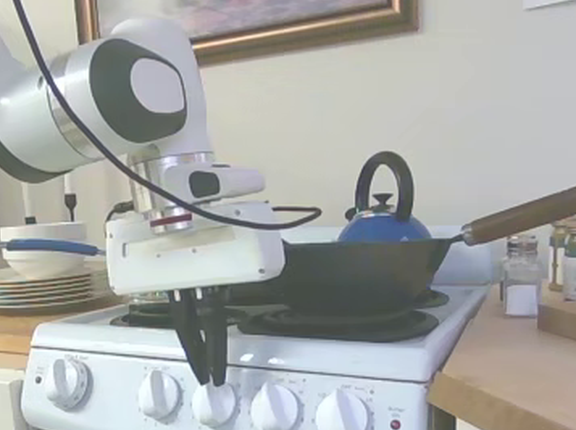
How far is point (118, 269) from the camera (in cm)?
66.7
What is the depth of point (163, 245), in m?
0.630
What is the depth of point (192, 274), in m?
0.611
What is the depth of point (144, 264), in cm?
64.5
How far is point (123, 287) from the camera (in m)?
0.667
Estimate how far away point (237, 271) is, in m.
0.581
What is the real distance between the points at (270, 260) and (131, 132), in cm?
16.2
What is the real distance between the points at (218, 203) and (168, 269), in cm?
9.6
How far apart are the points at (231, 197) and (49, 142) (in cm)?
16.1
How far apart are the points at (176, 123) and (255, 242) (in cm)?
12.3
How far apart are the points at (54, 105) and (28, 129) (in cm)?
3.7
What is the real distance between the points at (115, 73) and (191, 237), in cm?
17.3
